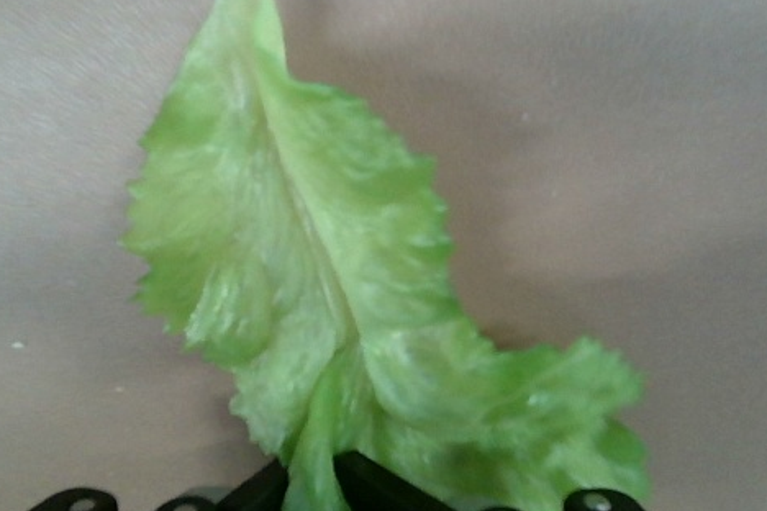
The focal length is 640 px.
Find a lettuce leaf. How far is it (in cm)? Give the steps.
Pixel: (290, 235)
Endpoints: (208, 18), (462, 499)
Apparent span = √((462 - 208)² + (499 - 18)²) = 544 px
Actual span ≈ 11.5 cm
Depth = focal length · actual span / apparent span = 640 · 11.5 / 544 = 13.5 cm
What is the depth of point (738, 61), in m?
0.132
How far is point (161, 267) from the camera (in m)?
0.135
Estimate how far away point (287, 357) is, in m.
0.136
